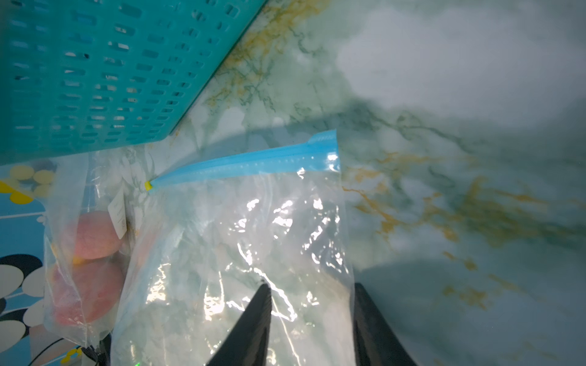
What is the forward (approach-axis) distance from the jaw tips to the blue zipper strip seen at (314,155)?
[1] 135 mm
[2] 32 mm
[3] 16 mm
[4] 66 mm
[2]
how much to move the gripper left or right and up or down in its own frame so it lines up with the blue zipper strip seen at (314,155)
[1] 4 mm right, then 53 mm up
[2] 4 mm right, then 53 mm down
[1]
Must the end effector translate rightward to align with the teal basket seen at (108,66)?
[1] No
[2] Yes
[1]
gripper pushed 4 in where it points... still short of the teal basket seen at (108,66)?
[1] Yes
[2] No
[2]
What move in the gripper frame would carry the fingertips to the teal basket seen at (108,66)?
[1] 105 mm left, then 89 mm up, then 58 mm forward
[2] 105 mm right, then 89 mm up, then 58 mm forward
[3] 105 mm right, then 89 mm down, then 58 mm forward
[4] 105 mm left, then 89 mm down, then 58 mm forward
[1]
